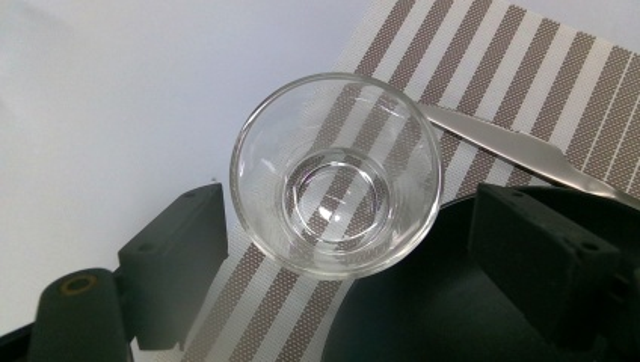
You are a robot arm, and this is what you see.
Q1. What is the distance between the camera and the striped placemat at pixel (483, 83)?
(A) 88.5 cm (B) 54.5 cm (C) 33.6 cm (D) 20.7 cm
A1. D

Q2. Can you tell how far the knife at pixel (521, 148) is from the camera?
(A) 41.3 cm (B) 9.1 cm (C) 87.6 cm (D) 19.4 cm
A2. D

Q3. What is the distance between the camera and the black plate at pixel (421, 317)?
(A) 3.5 cm (B) 6.0 cm (C) 10.2 cm (D) 17.6 cm
A3. D

Q4. Which of the two, pixel (116, 73) or pixel (554, 151), is further from the camera?
(A) pixel (116, 73) (B) pixel (554, 151)
A4. A

